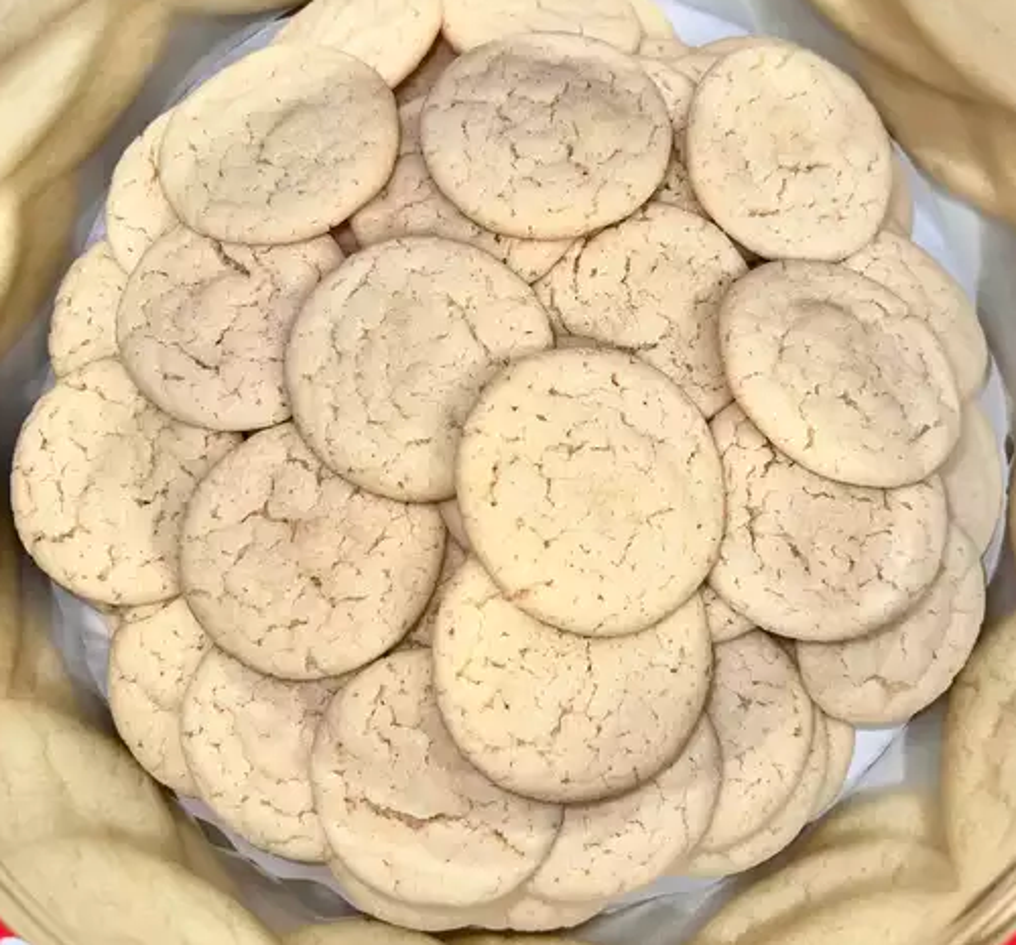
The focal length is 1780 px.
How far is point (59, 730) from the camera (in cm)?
49.1
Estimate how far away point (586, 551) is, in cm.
45.8
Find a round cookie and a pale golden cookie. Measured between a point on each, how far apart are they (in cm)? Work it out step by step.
Round cookie: at (590, 490), depth ≈ 46.1 cm
Pale golden cookie: at (565, 694), depth ≈ 46.2 cm
Offset in the image plane ≈ 5.3 cm
Depth offset = 46.2 - 46.1 = 0.1 cm
Straight-line distance = sqrt(offset in the image plane^2 + depth offset^2) = sqrt(5.3^2 + 0.1^2) = 5.3 cm
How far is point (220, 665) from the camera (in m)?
0.485
